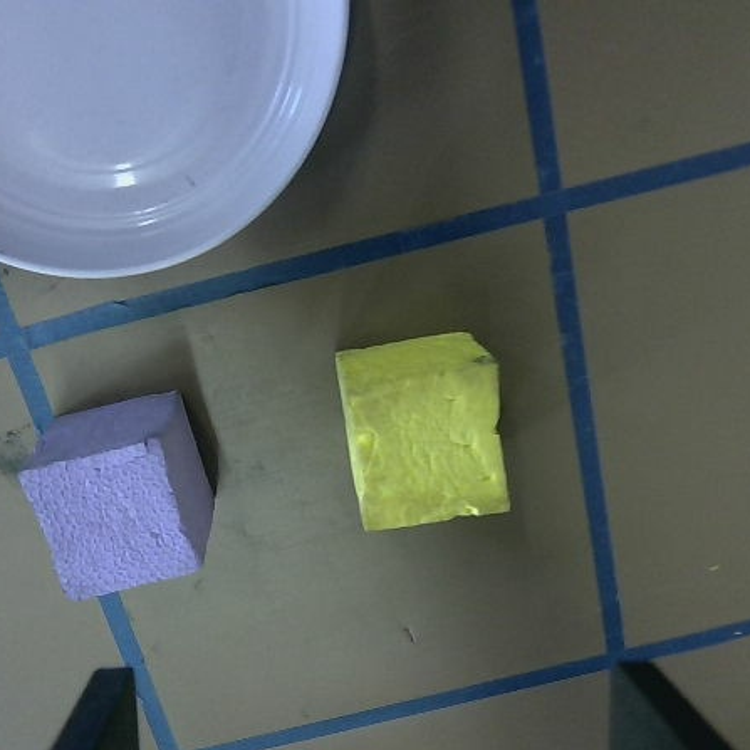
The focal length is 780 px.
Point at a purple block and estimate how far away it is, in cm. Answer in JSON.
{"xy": [113, 482], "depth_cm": 29.5}
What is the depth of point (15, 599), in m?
0.378
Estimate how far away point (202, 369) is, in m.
0.346
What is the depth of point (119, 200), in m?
0.317
